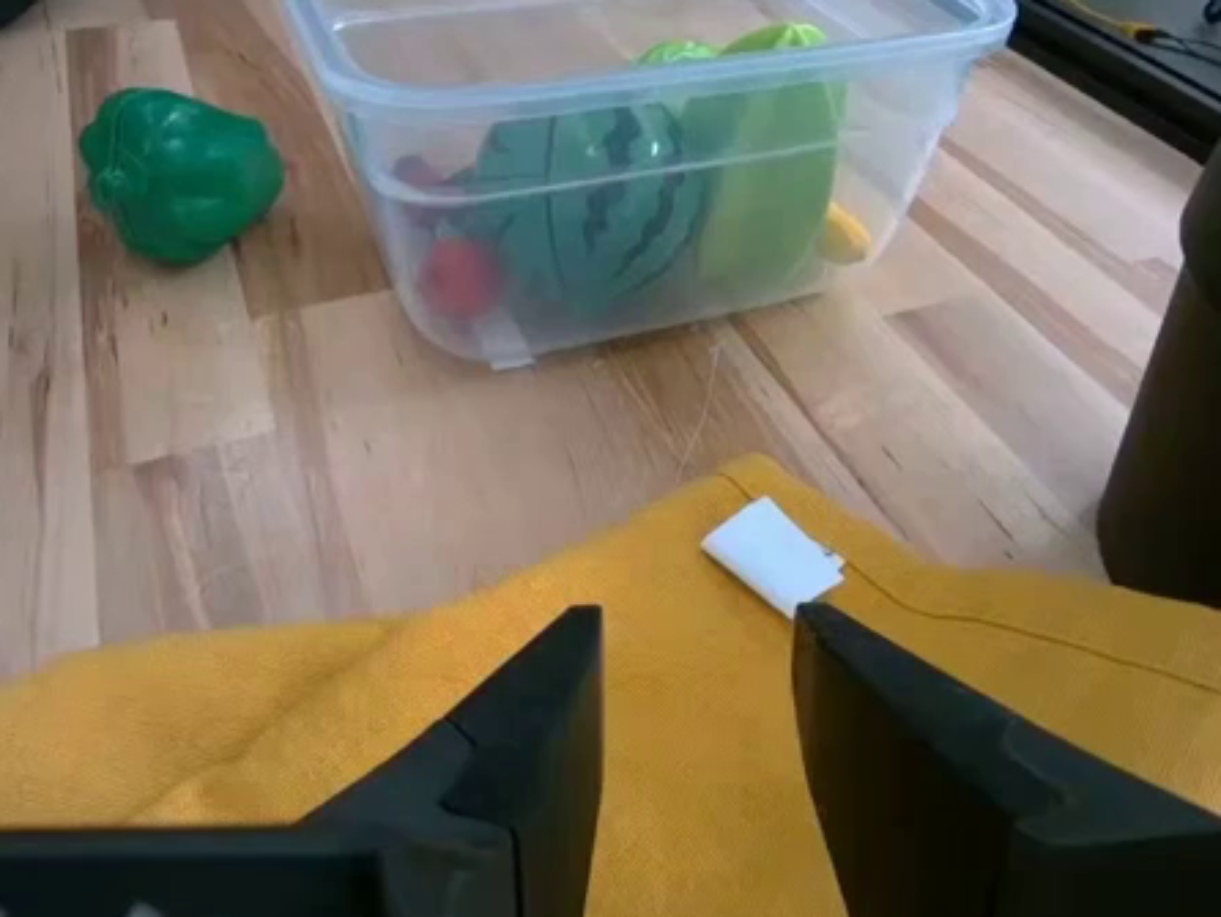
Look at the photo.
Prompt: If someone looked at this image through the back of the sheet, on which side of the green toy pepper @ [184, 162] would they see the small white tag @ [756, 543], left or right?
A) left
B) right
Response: A) left

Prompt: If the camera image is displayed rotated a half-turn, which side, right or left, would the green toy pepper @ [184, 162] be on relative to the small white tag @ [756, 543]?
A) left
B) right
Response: B) right

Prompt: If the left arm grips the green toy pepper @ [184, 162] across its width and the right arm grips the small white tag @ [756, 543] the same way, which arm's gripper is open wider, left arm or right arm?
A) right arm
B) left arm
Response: B) left arm

